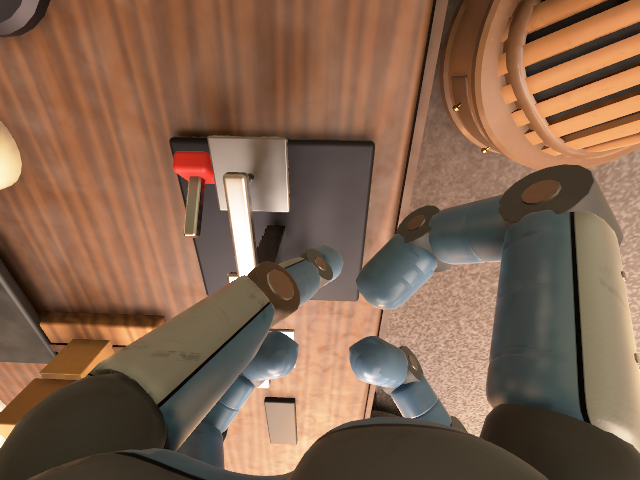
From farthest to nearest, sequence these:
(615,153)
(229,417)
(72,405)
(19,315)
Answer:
(615,153) → (19,315) → (229,417) → (72,405)

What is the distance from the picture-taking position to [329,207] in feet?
1.054

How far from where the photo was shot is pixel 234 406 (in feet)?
0.472

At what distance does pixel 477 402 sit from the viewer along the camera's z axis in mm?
1784

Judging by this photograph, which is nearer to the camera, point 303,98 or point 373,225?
point 303,98

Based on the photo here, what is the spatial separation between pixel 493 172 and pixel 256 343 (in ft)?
4.000

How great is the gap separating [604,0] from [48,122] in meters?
0.865

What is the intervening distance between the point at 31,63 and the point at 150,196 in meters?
0.158

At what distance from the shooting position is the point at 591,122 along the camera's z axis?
61.6 centimetres

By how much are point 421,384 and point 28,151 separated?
45.8 cm

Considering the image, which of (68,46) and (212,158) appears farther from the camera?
(68,46)

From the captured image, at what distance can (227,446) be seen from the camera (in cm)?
64.5

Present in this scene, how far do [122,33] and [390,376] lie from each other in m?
0.360

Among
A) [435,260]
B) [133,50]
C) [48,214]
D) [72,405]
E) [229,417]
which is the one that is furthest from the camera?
[48,214]

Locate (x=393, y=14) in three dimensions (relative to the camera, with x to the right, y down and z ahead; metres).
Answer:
(0.065, -0.199, 0.244)

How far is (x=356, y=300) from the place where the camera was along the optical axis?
391 millimetres

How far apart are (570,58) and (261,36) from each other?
67.0cm

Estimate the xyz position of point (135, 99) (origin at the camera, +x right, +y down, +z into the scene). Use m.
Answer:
(-0.190, -0.145, 0.285)

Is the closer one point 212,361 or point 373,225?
point 212,361

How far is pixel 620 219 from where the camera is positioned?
1.128 meters

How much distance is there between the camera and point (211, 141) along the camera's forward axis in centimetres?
20.6

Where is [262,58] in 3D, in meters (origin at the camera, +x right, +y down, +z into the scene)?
(-0.055, -0.173, 0.264)

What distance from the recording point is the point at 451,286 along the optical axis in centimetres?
132.7
